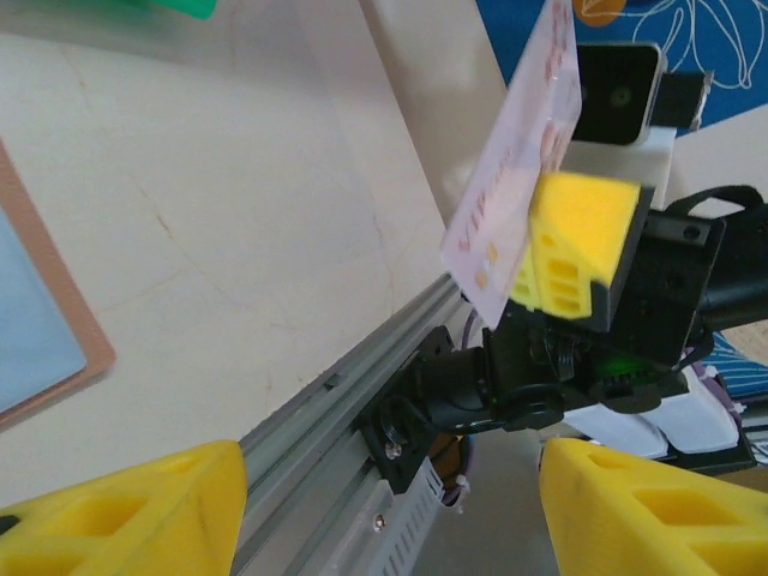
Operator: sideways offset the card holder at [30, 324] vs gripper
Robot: 0.131 metres left
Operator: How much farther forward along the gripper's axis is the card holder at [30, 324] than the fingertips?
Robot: approx. 0.077 metres
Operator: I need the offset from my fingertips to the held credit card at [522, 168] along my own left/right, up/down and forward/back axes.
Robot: 0.036 metres right, then 0.045 metres up, then 0.061 metres forward
